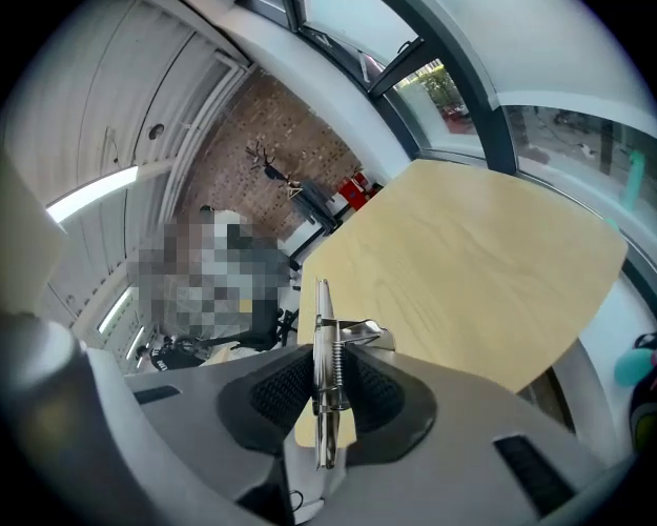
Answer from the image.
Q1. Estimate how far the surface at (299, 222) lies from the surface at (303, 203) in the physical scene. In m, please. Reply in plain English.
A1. The vector from the surface at (303, 203) to the surface at (299, 222) has a length of 0.52 m.

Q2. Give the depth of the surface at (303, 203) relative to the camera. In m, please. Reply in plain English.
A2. The surface at (303, 203) is at a depth of 2.40 m.

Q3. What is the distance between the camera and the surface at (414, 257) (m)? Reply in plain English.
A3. From the lens, the surface at (414, 257) is about 0.29 m away.

